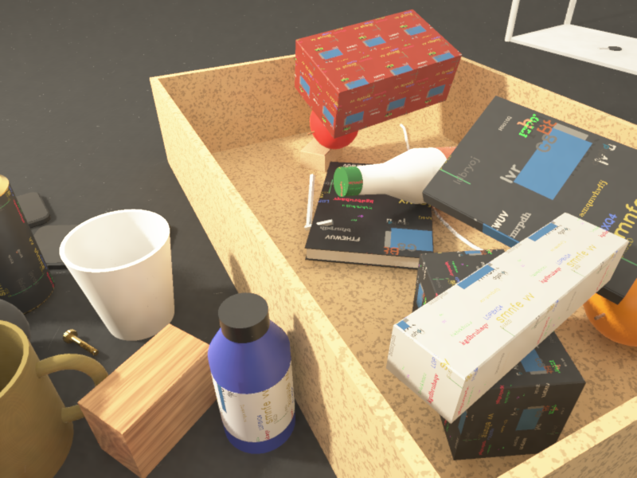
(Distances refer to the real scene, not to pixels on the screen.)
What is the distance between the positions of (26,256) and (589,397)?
0.479 meters

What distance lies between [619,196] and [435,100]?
286mm

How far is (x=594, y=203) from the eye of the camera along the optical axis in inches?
15.25

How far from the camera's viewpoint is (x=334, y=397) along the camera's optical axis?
0.912 feet

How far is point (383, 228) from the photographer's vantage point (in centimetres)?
51.4

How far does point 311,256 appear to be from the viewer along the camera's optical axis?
0.497m

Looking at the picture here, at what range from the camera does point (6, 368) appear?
13.81 inches

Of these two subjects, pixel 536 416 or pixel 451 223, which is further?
pixel 451 223

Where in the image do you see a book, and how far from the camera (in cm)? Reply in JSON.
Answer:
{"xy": [540, 182], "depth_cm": 40.7}

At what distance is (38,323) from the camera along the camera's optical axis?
443mm

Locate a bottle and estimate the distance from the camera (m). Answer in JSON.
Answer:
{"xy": [252, 375], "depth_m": 0.291}

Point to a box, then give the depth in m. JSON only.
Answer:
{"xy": [373, 71], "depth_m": 0.543}

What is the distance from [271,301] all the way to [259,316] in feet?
0.225

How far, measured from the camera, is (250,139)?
72.0 centimetres

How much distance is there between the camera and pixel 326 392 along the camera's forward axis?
0.957 ft

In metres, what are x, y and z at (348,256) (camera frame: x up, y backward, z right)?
(-0.017, -0.489, 0.030)

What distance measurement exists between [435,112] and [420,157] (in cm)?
26.6

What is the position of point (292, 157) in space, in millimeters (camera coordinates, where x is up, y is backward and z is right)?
(116, -691, -37)

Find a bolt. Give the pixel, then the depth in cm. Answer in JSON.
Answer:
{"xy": [73, 338], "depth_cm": 41.6}

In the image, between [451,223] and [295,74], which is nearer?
[451,223]

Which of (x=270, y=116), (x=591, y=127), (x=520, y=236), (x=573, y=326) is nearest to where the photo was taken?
(x=520, y=236)
